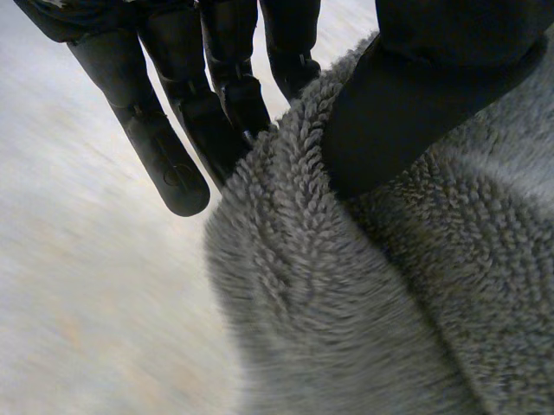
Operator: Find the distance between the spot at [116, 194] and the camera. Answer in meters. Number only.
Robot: 0.628
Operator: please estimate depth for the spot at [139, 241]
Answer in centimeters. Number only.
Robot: 58.9
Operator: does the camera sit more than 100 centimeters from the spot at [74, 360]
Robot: nope
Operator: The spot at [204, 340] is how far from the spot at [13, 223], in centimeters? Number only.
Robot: 40.1
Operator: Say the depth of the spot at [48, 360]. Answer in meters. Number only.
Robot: 0.495
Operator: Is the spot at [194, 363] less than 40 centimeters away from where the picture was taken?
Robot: nope
